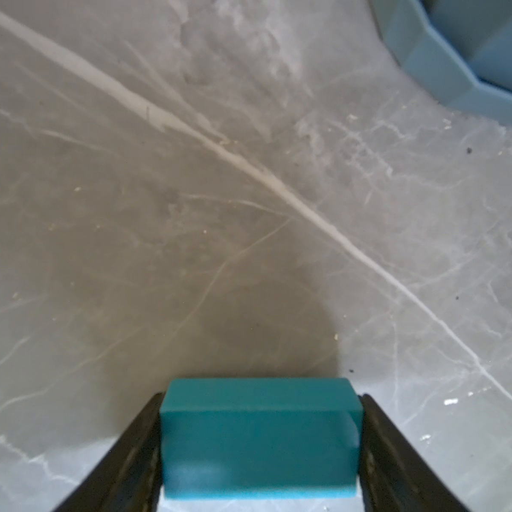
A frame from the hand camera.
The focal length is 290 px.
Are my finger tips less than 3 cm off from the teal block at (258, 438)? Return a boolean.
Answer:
true
